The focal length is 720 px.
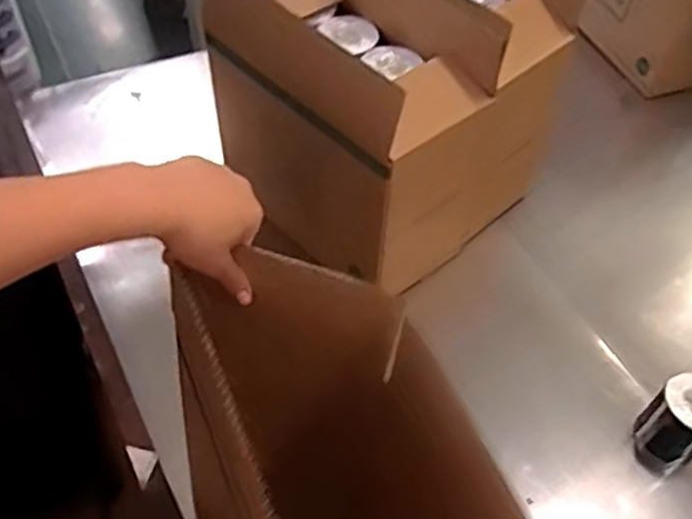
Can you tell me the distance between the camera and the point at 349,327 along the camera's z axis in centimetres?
58.4

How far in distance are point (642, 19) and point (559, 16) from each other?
55.1 cm

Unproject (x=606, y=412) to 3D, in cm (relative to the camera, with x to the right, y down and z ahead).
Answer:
(40.2, 23.6, 106.8)

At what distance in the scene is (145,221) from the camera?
471 millimetres

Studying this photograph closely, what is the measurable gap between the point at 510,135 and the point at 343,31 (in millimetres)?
293

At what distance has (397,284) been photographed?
1.16 metres

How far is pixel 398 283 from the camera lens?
46.04 inches

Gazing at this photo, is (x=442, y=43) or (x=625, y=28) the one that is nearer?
(x=442, y=43)

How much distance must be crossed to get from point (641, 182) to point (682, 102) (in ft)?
0.82

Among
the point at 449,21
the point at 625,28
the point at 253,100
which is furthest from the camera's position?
the point at 625,28

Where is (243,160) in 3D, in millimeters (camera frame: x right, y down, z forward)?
(-167, -158, 1216)

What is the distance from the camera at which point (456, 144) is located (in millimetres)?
1019

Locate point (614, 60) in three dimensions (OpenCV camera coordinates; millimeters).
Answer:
(581, -422, 1596)

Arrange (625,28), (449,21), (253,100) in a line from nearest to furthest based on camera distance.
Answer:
(449,21)
(253,100)
(625,28)

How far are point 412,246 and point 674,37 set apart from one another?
75.6cm

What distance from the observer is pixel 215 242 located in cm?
52.3

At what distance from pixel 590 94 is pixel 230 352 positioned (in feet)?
3.75

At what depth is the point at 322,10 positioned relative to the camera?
1.14 metres

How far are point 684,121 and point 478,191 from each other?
71.7 cm

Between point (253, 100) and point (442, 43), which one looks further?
point (253, 100)

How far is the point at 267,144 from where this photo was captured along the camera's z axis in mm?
1180

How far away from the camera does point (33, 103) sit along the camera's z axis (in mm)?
1561
